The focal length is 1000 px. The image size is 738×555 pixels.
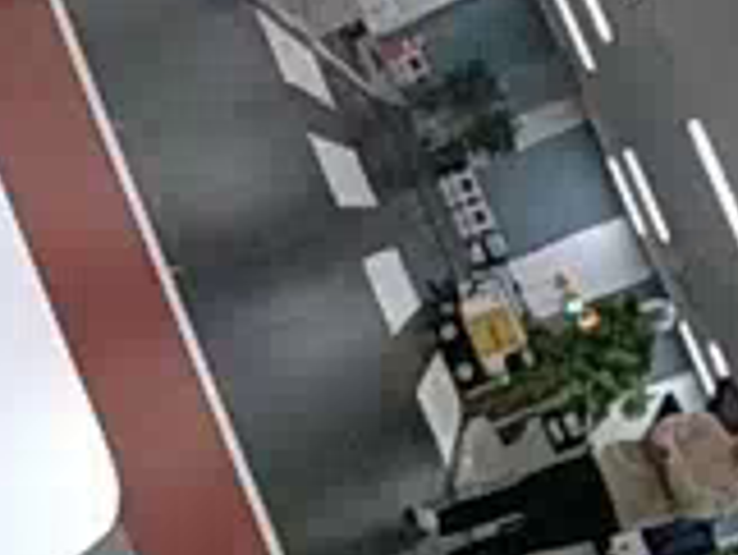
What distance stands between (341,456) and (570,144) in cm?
893.2

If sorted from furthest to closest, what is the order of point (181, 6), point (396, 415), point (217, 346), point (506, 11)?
1. point (506, 11)
2. point (396, 415)
3. point (181, 6)
4. point (217, 346)

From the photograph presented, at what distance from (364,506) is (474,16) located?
8.90 metres

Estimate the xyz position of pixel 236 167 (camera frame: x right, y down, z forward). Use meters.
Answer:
(-0.628, -0.513, 4.572)

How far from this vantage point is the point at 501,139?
12530mm

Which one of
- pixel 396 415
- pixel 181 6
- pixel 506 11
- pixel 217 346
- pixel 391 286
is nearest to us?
pixel 217 346

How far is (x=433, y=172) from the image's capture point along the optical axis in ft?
41.98

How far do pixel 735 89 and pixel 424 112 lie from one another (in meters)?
5.94

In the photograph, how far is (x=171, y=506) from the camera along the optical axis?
2.54 m

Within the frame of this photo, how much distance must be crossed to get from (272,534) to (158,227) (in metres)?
1.05

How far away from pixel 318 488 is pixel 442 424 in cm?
355.6

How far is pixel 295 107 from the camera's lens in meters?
6.86

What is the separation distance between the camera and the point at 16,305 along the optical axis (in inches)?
19.62

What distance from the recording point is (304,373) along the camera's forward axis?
14.097 feet

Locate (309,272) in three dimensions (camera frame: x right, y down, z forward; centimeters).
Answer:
(-32.2, -2.8, 512.7)

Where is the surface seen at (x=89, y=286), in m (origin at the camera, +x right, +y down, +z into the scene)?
(-0.733, 0.023, 2.539)

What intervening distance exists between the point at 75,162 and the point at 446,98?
10059mm

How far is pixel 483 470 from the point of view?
8.09 m

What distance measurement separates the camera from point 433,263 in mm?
11010

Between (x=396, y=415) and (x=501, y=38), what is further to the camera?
(x=501, y=38)

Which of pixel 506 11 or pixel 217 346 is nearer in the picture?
pixel 217 346

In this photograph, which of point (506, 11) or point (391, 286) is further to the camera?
point (506, 11)

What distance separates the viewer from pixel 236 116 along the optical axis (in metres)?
4.97
